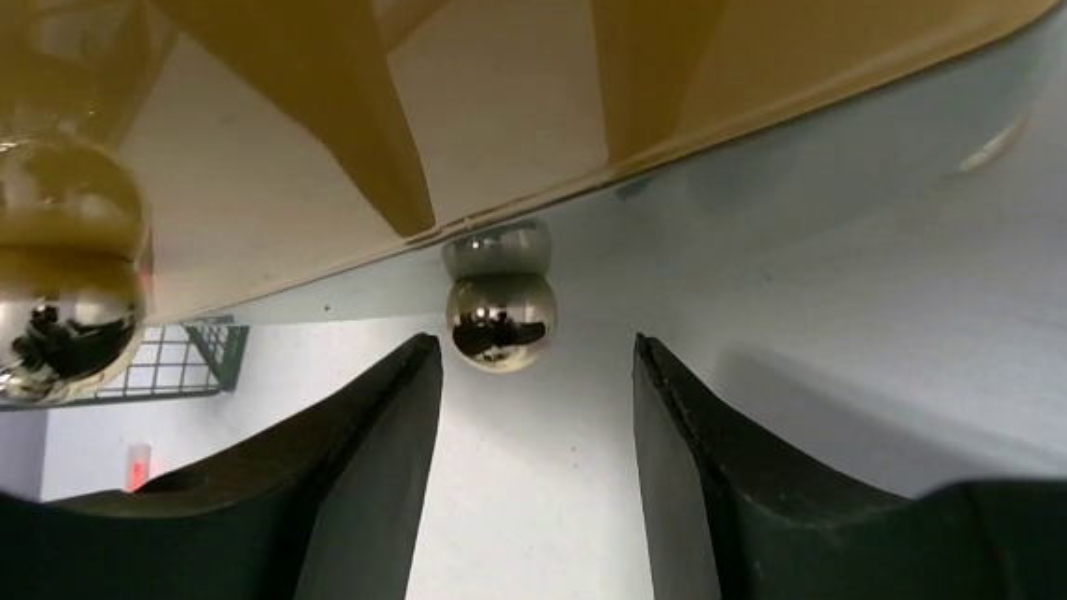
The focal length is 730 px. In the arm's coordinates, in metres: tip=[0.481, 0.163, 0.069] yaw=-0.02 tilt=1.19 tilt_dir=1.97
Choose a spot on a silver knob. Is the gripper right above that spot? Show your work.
Silver knob: at (501, 319)
Where the gripper would land: (535, 354)
Offset right in the image ≈ 0.000 m
Offset up in the image ≈ 0.007 m
Image right, in the arm's axes = (cos(yaw), sin(yaw)) = (cos(-0.02), sin(-0.02)) = (1.000, -0.020)
Image up, in the arm's axes = (-sin(yaw), cos(yaw)) = (0.020, 1.000)
Move = offset right × image right + offset up × image up = 0.000 × (1.000, -0.020) + 0.007 × (0.020, 1.000) = (0.000, 0.007) m
New position = tip + move = (0.481, 0.163) + (0.000, 0.007) = (0.481, 0.170) m
Distance to move = √(0.000² + 0.007²) = 0.007 m
Lined up (within 0.02 m)? 0.007 < 0.02, so yes
